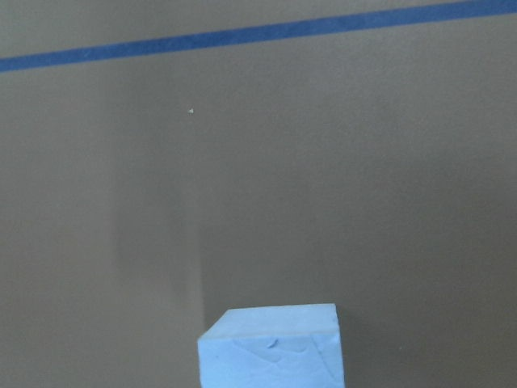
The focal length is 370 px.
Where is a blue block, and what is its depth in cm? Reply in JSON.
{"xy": [279, 347], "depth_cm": 15.5}
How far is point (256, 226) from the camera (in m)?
0.221
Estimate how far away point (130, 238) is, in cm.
23.3
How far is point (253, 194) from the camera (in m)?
0.222
